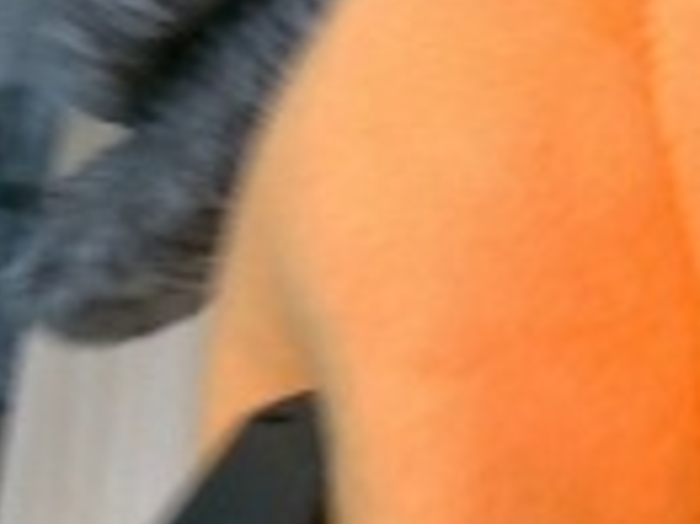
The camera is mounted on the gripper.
How far into the scene is point (130, 248), counting from the camera?
=> 14.8cm.
How far into the scene is point (243, 45), counting from the camera?
=> 13.8cm.
How far into the scene is point (563, 93), counting from the camera?
=> 8.1cm.
How far into the scene is point (141, 248), counting from the camera?
=> 14.8cm.
How far into the scene is point (275, 457), counting from the camera?
=> 8.8cm.
How far into the scene is point (168, 200), counting from the camera?
=> 14.5cm.
Where along the depth axis is point (462, 205), counting from the camera?
=> 8.1cm.
